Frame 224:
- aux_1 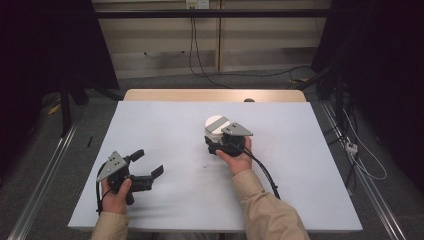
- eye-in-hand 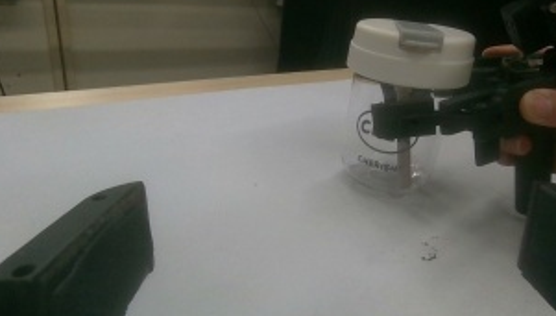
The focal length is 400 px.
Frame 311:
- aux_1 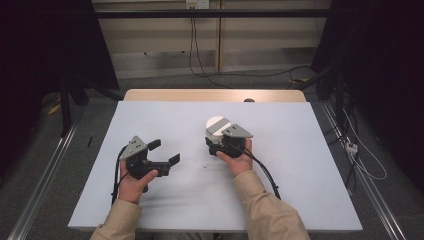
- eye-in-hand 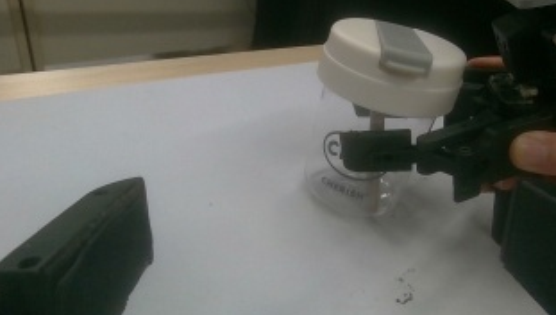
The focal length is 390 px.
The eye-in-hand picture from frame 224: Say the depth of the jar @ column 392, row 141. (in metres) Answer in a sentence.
The estimated depth of the jar @ column 392, row 141 from the camera is 0.268 meters.
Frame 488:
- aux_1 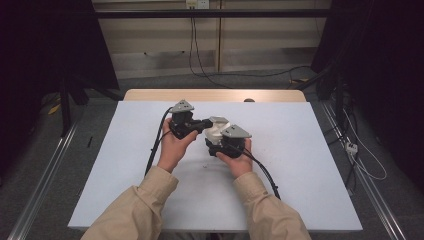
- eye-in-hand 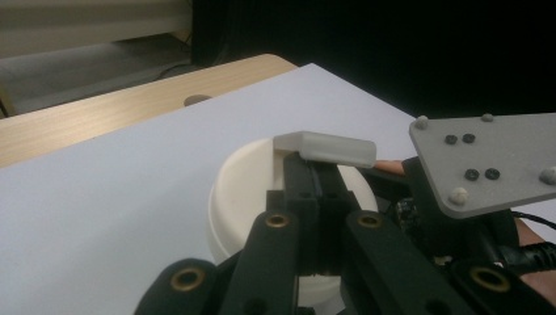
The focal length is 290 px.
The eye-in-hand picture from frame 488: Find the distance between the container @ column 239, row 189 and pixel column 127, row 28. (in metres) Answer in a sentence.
As the crow flies, the container @ column 239, row 189 to pixel column 127, row 28 is 1.612 meters.
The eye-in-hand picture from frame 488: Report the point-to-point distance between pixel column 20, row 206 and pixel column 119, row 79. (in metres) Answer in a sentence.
Pixel column 20, row 206 and pixel column 119, row 79 are 1.581 meters apart.
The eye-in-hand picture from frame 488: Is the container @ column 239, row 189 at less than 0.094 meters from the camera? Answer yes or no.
no
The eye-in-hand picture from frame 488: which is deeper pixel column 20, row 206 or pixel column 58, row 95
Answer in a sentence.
As for pixel column 20, row 206 and pixel column 58, row 95, the farther away is pixel column 58, row 95.
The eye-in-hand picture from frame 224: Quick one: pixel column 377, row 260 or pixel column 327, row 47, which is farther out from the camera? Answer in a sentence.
From the camera's viewpoint, the farther of pixel column 327, row 47 and pixel column 377, row 260 is pixel column 327, row 47.
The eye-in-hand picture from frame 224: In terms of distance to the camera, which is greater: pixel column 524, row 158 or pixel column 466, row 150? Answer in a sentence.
Of pixel column 524, row 158 and pixel column 466, row 150, the more remote from the camera is pixel column 466, row 150.
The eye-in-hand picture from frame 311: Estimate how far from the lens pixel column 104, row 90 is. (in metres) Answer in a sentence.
The camera sees pixel column 104, row 90 at a depth of 0.359 meters.
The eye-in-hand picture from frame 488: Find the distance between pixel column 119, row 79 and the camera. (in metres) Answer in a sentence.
Along the camera's viewing axis, pixel column 119, row 79 is 1.570 meters out.
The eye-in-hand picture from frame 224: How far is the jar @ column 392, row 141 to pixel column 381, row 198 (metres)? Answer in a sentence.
The distance separating the jar @ column 392, row 141 and pixel column 381, row 198 is roughly 0.051 meters.
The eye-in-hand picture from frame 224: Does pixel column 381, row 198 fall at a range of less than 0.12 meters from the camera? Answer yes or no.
no
